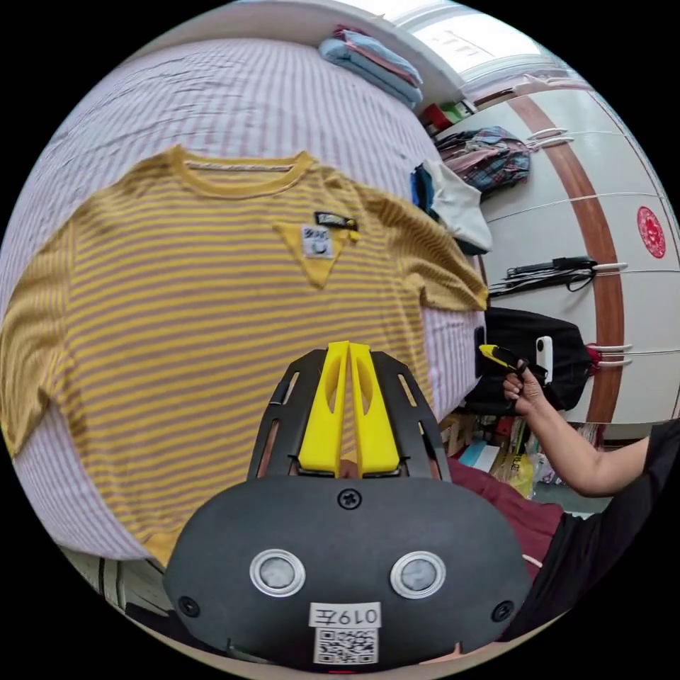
Query: Can you see the yellow striped hoodie? Reply YES or NO.
Result: YES
